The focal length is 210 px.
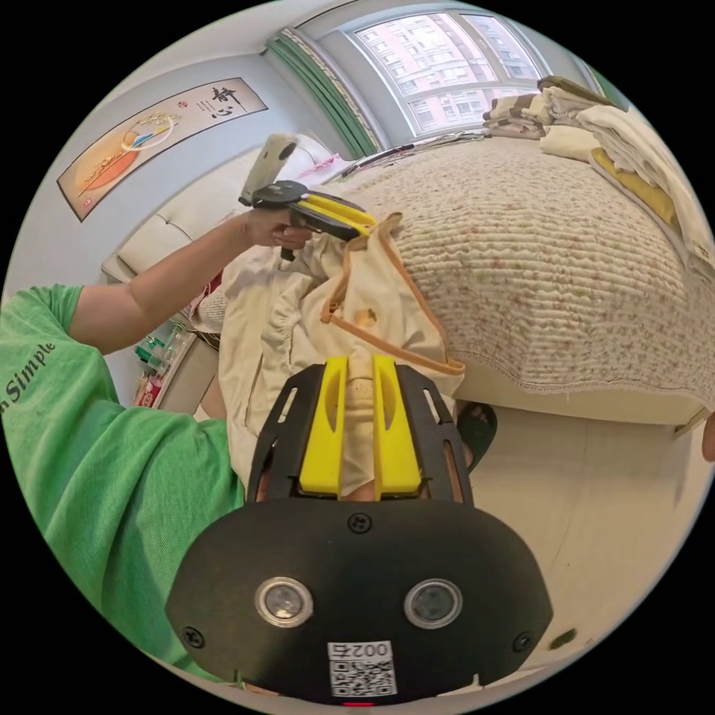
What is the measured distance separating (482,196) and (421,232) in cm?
10.8

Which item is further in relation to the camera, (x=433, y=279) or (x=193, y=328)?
(x=193, y=328)

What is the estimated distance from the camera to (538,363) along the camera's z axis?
0.212m

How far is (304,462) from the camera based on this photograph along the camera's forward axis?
2.52 inches

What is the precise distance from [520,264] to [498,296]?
0.159 feet

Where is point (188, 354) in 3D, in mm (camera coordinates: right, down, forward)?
(-896, -40, 872)

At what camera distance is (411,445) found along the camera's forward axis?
70mm

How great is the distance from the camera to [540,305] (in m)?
0.175

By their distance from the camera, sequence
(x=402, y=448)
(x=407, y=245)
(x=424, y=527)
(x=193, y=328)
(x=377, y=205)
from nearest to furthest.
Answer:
(x=424, y=527) < (x=402, y=448) < (x=407, y=245) < (x=377, y=205) < (x=193, y=328)

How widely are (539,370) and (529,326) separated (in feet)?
0.230

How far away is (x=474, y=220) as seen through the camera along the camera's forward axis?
191mm

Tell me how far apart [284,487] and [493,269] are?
265mm

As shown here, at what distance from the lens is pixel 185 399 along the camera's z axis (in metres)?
0.888

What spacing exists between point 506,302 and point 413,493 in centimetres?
24.5

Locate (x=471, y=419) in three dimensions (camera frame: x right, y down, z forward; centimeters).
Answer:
(35.8, 18.3, 60.1)

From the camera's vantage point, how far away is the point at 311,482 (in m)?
0.059

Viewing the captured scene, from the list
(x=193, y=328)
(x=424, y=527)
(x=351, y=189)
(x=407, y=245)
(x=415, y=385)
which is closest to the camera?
(x=424, y=527)

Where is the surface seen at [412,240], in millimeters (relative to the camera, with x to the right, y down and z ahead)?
(69, -158, 241)

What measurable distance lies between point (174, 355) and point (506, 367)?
1345 mm

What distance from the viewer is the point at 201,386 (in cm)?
95.5

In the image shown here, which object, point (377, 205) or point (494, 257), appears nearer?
point (494, 257)

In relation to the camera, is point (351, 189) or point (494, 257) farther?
point (351, 189)

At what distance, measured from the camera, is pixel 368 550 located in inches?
1.49
